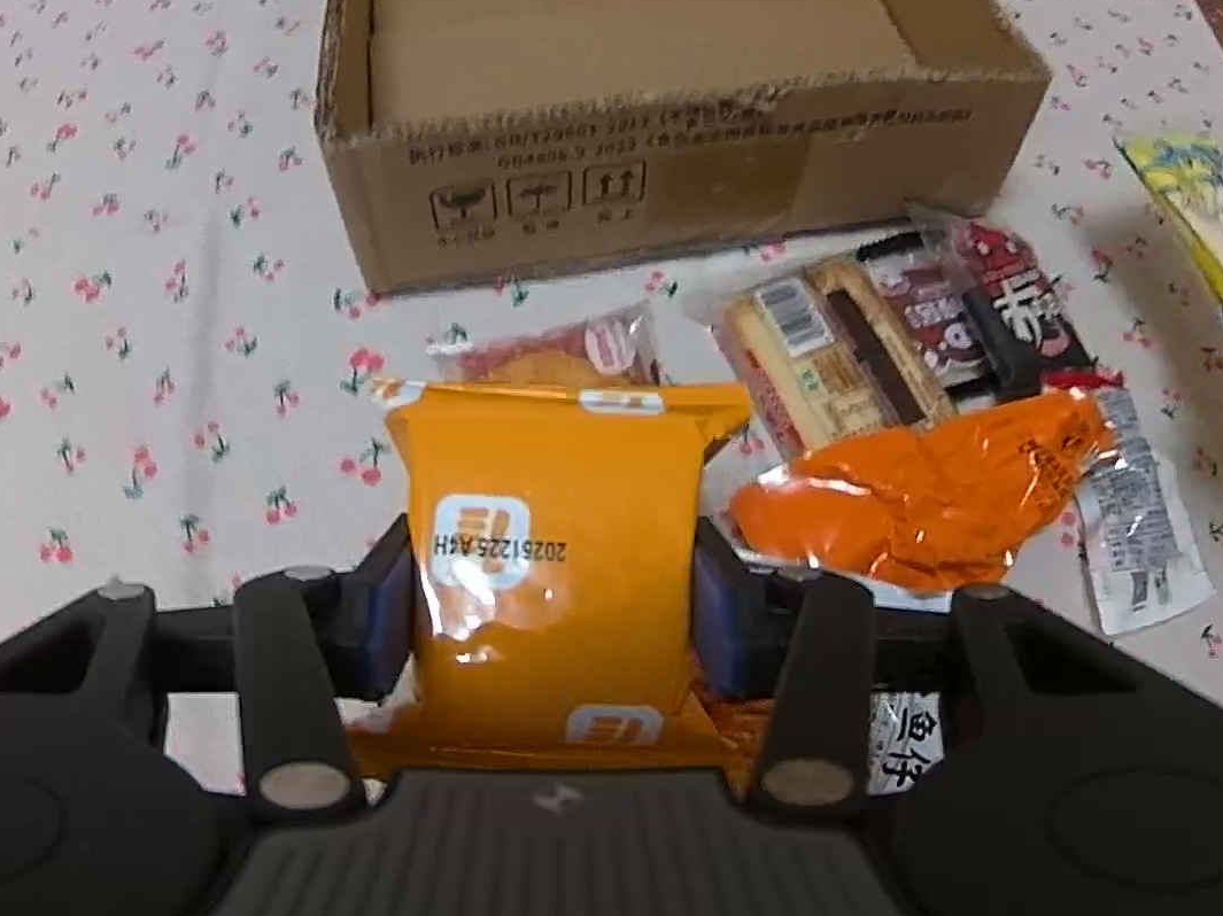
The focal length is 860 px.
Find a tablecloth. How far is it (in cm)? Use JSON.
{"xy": [49, 248], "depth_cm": 31.3}
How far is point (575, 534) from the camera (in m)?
0.125
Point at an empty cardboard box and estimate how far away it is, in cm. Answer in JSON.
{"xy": [659, 202], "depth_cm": 27.9}
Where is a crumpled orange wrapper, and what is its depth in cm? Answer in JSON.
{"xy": [911, 501], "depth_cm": 22.7}
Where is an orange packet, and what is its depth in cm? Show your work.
Location: (554, 537)
Edge pixels: (565, 388), (574, 745)
Span in pixels = √((574 - 565)² + (745 - 388)²) = 357 px
Actual span ≈ 5.6 cm
Depth = focal length · actual span / span in pixels = 860 · 5.6 / 357 = 13.5 cm
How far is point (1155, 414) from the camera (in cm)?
27.0
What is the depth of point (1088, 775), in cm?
5.4
